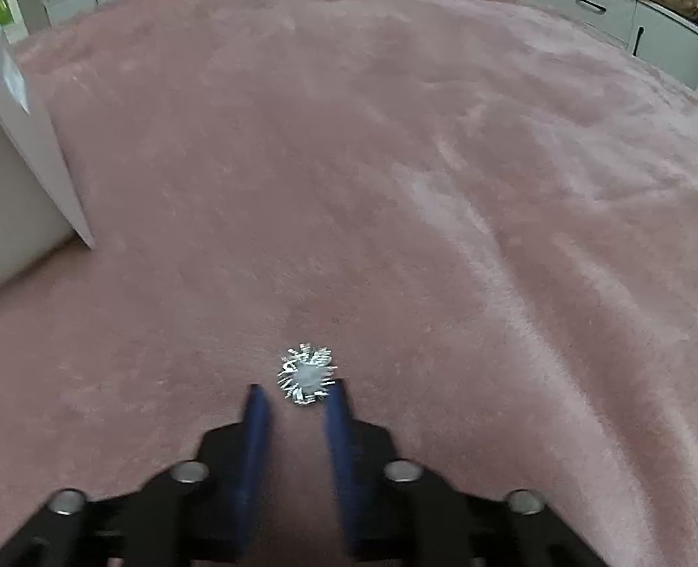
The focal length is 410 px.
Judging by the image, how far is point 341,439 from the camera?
96 millimetres

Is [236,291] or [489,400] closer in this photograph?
[489,400]

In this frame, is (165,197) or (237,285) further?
(165,197)

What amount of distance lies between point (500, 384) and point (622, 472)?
0.054 metres

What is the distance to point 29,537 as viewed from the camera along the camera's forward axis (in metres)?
0.044

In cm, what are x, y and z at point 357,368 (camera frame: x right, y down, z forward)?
(0.3, 2.7, 12.7)

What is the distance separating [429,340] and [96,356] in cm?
12.3

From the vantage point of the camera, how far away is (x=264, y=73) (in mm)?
250

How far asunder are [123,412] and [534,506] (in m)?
0.125

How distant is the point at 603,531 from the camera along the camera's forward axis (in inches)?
3.40

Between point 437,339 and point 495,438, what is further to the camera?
point 437,339

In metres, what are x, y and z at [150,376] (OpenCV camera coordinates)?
(-0.068, 0.033, 0.126)

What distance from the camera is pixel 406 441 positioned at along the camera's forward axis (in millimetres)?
111

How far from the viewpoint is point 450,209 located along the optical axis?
172 mm

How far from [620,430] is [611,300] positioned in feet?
0.176

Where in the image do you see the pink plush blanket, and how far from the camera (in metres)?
[429,149], 0.200 metres

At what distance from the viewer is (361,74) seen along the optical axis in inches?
9.79

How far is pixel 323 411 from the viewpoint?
4.61 inches
